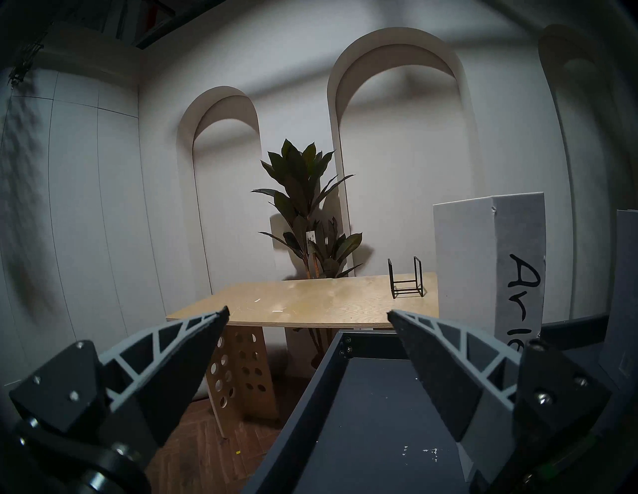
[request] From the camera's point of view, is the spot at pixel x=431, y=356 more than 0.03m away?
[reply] Yes.
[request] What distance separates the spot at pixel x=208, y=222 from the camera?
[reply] 2.04m.
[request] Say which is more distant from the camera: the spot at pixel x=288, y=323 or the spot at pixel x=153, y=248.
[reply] The spot at pixel x=153, y=248.
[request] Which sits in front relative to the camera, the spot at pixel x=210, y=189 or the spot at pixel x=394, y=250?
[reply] The spot at pixel x=394, y=250.
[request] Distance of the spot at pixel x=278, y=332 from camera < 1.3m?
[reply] No.
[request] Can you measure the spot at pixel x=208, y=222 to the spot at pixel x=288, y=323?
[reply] 1.51m.
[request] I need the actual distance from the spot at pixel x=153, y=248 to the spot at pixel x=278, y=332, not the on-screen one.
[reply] 1.34m.
